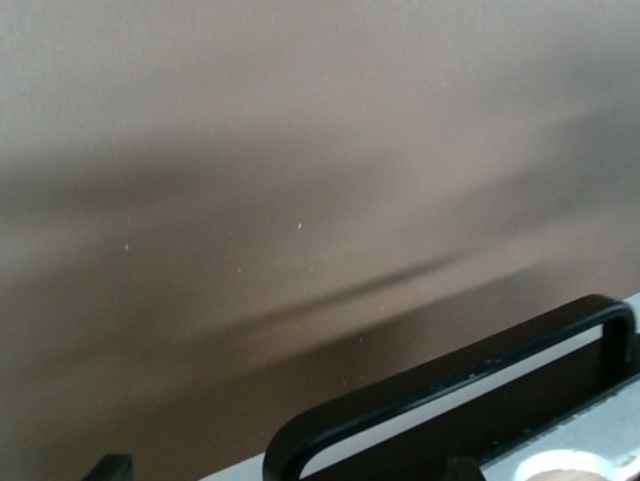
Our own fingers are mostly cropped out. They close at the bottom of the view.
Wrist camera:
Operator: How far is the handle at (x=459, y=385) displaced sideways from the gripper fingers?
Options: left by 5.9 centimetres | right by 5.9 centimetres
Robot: right by 5.9 centimetres
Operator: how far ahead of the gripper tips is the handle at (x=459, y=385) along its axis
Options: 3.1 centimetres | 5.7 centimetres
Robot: 3.1 centimetres
